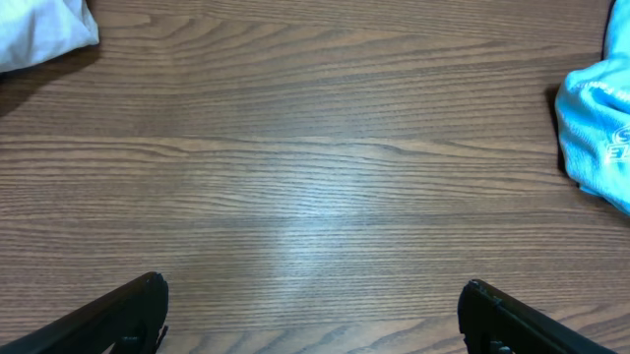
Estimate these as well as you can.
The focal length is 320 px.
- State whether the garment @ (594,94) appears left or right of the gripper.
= right
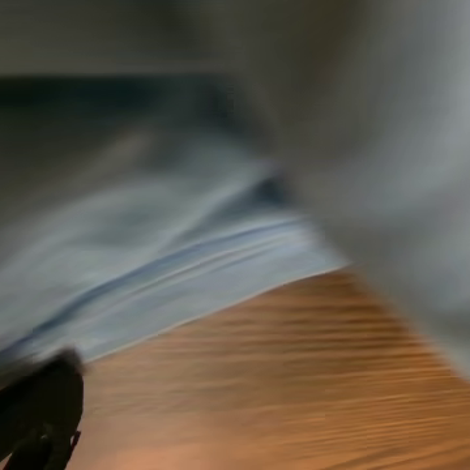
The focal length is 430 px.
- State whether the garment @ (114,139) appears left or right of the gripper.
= left
